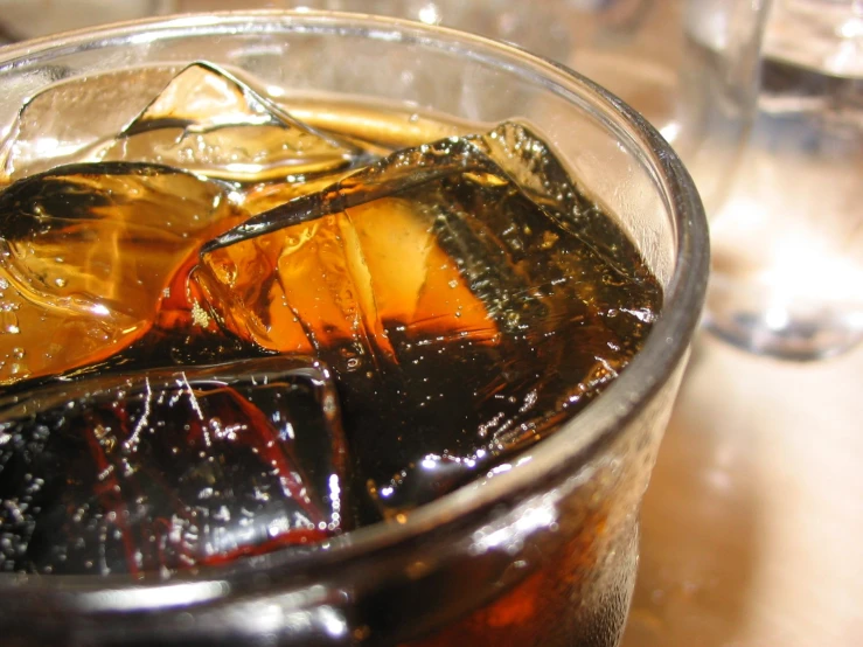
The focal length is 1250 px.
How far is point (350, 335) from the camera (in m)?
0.103
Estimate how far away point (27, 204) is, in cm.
12.0
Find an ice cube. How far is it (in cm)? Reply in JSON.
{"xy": [442, 305], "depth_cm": 10.5}
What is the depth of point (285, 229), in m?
0.112
